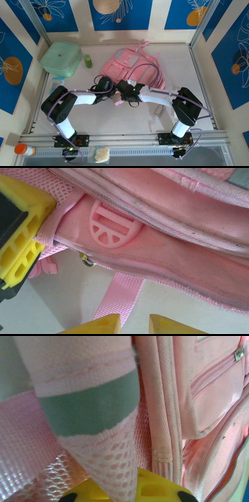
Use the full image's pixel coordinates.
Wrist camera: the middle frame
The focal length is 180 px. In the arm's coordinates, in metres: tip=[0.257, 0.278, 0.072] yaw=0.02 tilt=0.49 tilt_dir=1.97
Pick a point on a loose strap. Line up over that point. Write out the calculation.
Loose strap: at (119, 298)
Spot straight below the gripper: (147, 298)
Error right in the image ≈ -0.022 m
Error up in the image ≈ 0.001 m
Image right, in the arm's axes = (cos(yaw), sin(yaw)) = (cos(0.02), sin(0.02)) = (1.000, 0.020)
Image up, in the arm's axes = (-sin(yaw), cos(yaw)) = (-0.020, 1.000)
Move = error right × image right + error up × image up = -0.022 × (1.000, 0.020) + 0.001 × (-0.020, 1.000) = (-0.022, 0.001) m
New position = tip + move = (0.257, 0.278) + (-0.022, 0.001) = (0.235, 0.279) m
Length of the move = √((-0.022)² + 0.001²) = 0.022 m
Lined up before moving (within 0.02 m)? 0.022 ≥ 0.02, so no
